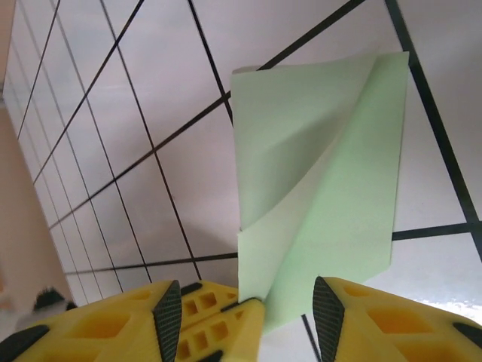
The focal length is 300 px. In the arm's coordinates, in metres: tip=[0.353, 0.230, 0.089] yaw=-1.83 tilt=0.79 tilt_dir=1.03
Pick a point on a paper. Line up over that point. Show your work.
Paper: pixel (318, 126)
Where the gripper would land: (355, 223)
Gap right in the picture ≈ -0.021 m
Gap up in the picture ≈ 0.046 m
Picture right, in the arm's axes = (cos(yaw), sin(yaw)) = (cos(-1.83), sin(-1.83)) = (-0.256, -0.967)
Picture up, in the arm's axes = (-sin(yaw), cos(yaw)) = (0.967, -0.256)
Move = gap right × picture right + gap up × picture up = -0.021 × (-0.256, -0.967) + 0.046 × (0.967, -0.256) = (0.050, 0.009) m
Target = tip + move = (0.353, 0.230) + (0.050, 0.009) = (0.403, 0.239) m
Distance to move = √(0.050² + 0.009²) = 0.051 m
Lined up before the move (within 0.02 m)? 0.051 ≥ 0.02, so no
